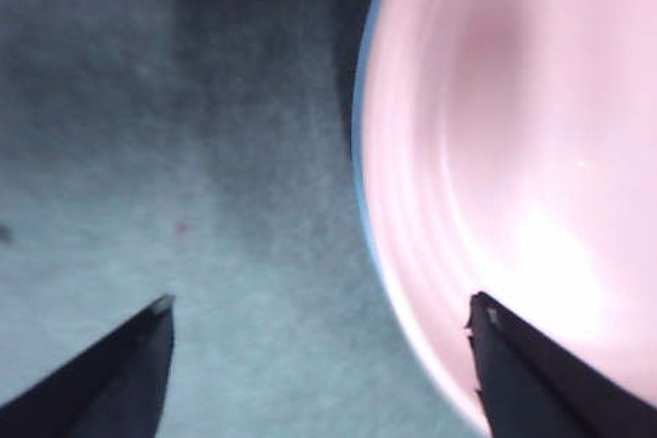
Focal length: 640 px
> Lateral shift needed to align the end effector with the pink plate at pixel x=568, y=104?
2.7 in right
> fingertips to the pink plate at pixel x=568, y=104, forward component along the approach axis only?
2.9 in
